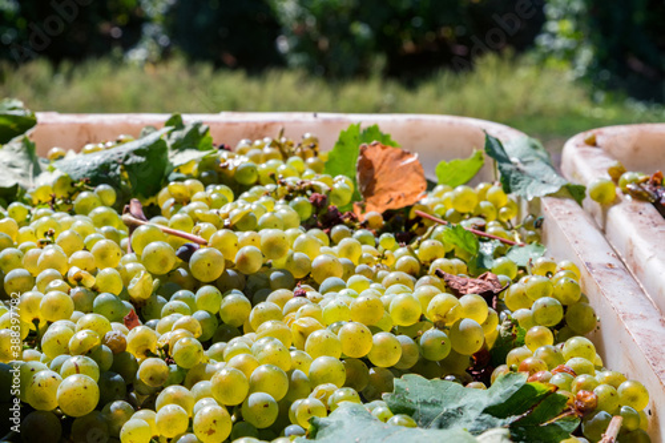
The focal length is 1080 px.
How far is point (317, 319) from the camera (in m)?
0.40
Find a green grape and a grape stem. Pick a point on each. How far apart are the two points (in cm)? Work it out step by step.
Green grape: at (43, 390), depth ≈ 35.6 cm
Grape stem: at (468, 229), depth ≈ 50.5 cm
Gap across the image ≈ 16.8 cm
Depth gap = 50.5 − 35.6 = 14.9 cm
Total distance = √(gap across the image² + depth gap²) = √(16.8² + 14.9²) = 22.5 cm
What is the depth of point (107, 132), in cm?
64.7
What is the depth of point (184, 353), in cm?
36.8
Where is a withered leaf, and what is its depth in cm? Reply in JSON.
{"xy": [389, 177], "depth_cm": 54.0}
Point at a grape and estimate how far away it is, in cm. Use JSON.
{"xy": [77, 395], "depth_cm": 35.1}
